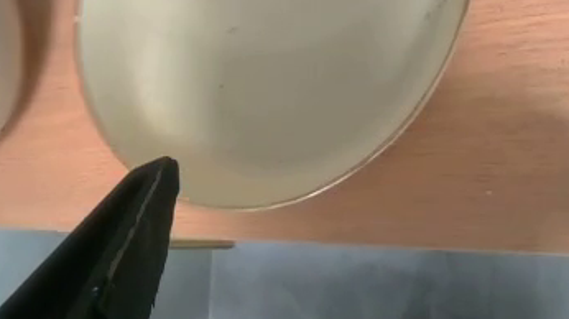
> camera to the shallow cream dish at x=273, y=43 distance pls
21.8 cm
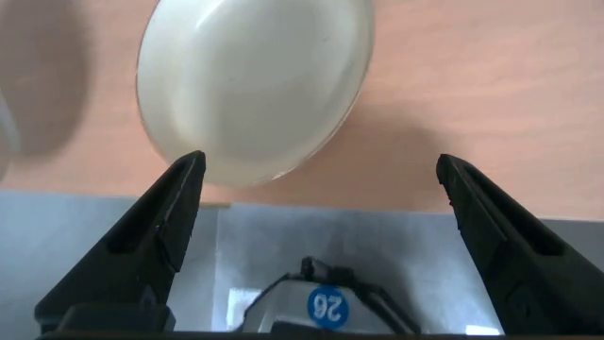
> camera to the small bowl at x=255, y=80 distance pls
21.2 cm
